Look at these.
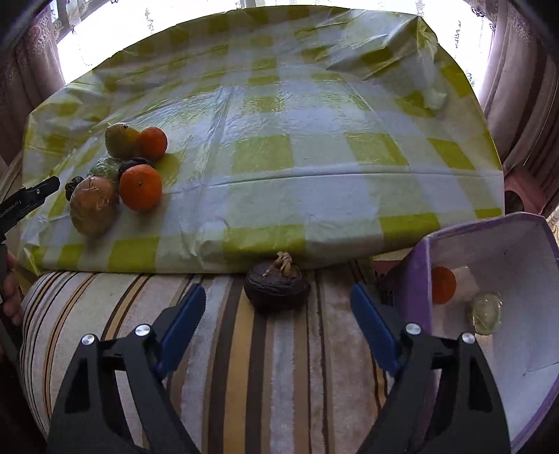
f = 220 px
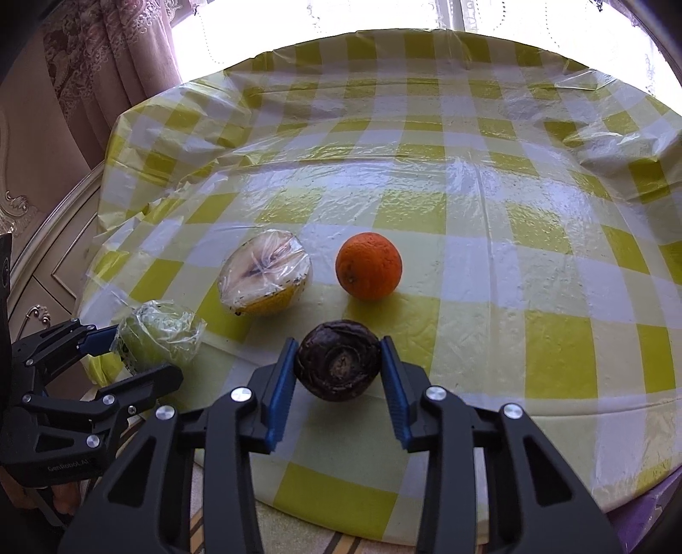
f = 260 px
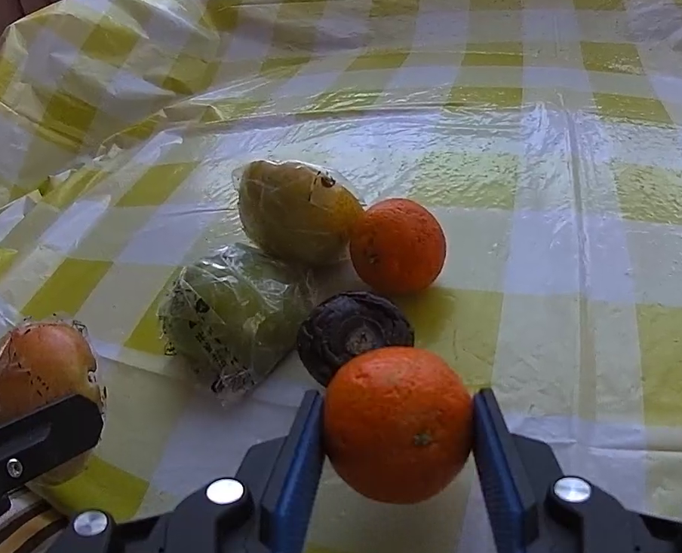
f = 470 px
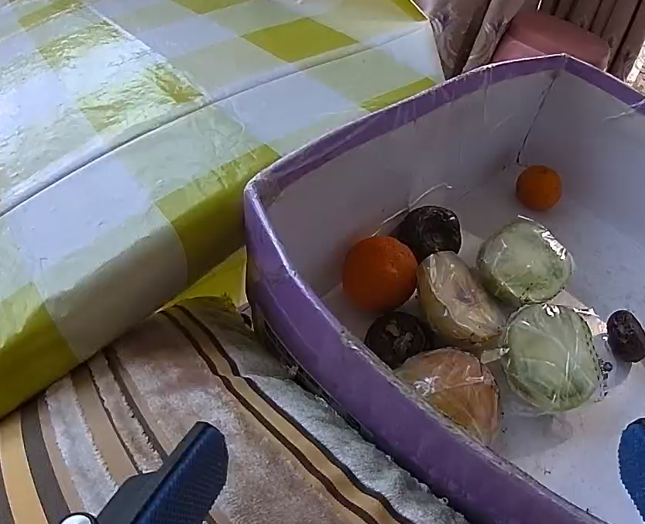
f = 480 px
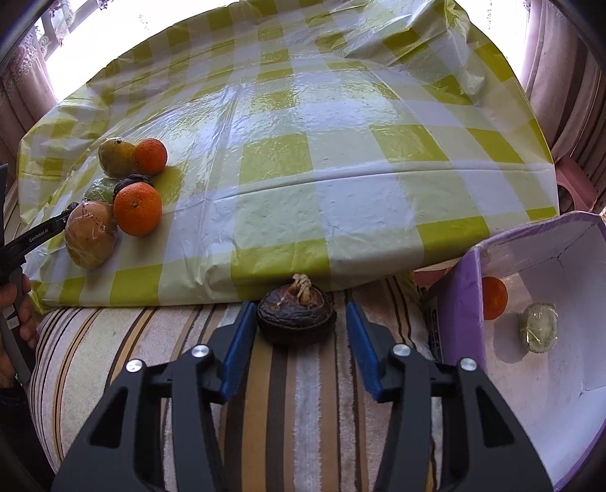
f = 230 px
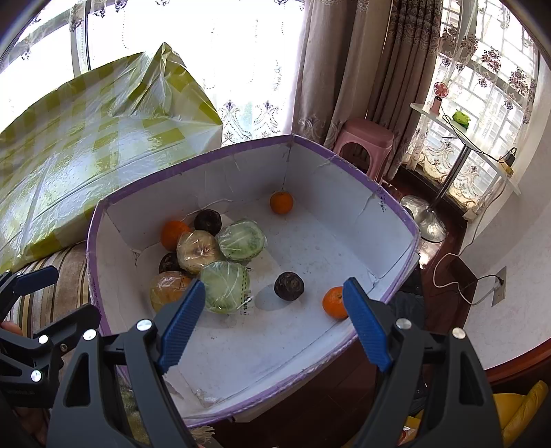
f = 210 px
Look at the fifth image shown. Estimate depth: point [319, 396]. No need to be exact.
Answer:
~95 mm
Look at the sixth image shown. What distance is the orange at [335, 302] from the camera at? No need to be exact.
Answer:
~232 mm
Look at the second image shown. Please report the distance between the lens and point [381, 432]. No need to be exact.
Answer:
~112 mm
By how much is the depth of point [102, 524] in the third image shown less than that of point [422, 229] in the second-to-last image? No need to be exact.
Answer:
62 mm
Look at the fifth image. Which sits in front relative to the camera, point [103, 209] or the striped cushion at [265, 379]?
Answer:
The striped cushion at [265, 379]
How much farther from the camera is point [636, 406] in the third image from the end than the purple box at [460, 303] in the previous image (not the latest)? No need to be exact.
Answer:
135 mm
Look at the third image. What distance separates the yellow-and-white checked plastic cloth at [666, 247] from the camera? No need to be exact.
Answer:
~176 mm
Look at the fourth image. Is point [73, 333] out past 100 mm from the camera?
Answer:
Yes
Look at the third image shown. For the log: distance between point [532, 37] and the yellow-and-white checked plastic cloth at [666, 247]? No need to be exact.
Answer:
~312 mm
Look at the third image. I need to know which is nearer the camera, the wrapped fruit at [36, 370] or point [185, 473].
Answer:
The wrapped fruit at [36, 370]
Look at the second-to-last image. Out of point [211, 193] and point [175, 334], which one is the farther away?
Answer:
Point [211, 193]
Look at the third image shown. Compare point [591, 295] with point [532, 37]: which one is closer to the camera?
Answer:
Point [591, 295]
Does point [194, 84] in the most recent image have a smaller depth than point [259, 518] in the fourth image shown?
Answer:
No
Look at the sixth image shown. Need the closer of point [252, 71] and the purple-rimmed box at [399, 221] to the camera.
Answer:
The purple-rimmed box at [399, 221]
